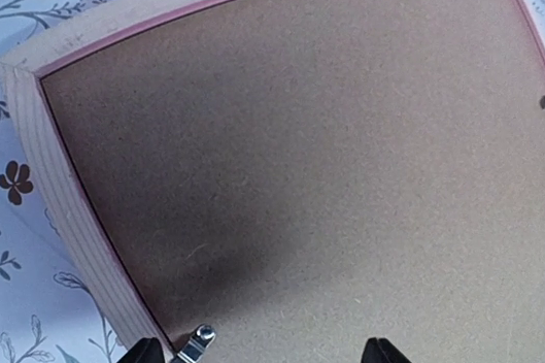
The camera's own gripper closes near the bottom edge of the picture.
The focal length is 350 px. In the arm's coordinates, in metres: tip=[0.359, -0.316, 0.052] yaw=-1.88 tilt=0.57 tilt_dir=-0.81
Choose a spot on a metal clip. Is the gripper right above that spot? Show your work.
Metal clip: pixel (191, 354)
Where the gripper would land: (235, 316)
Offset right in the image ≈ -0.019 m
Offset up in the image ≈ -0.014 m
Image right, in the arm's axes = (cos(yaw), sin(yaw)) = (cos(-1.88), sin(-1.88)) = (-0.304, -0.953)
Image up, in the arm's axes = (-sin(yaw), cos(yaw)) = (0.953, -0.304)
Move = offset right × image right + offset up × image up = -0.019 × (-0.304, -0.953) + (-0.014) × (0.953, -0.304) = (-0.008, 0.022) m
New position = tip + move = (0.359, -0.316) + (-0.008, 0.022) = (0.351, -0.294) m
Length of the move = √((-0.008)² + 0.022²) = 0.023 m
Lined up (within 0.02 m)? 0.023 ≥ 0.02, so no
